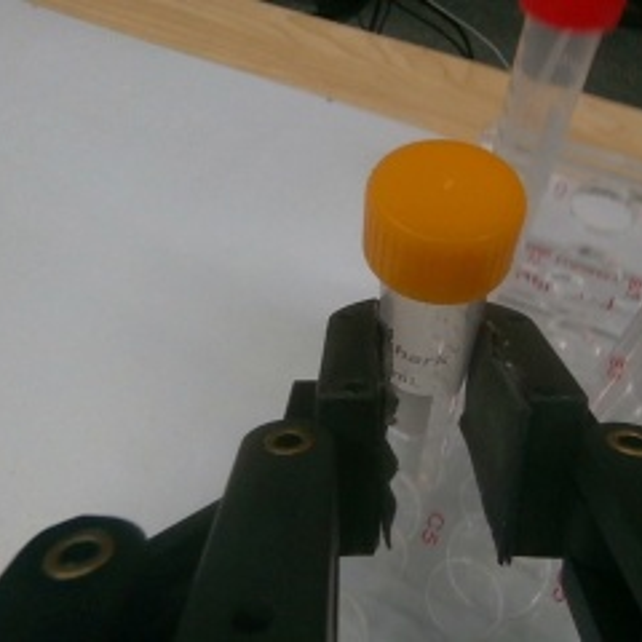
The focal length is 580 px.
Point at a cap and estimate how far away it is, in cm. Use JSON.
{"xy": [445, 199], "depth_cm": 6.0}
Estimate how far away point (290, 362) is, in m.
0.206
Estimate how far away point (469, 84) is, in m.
0.334
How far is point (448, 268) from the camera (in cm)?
6.0
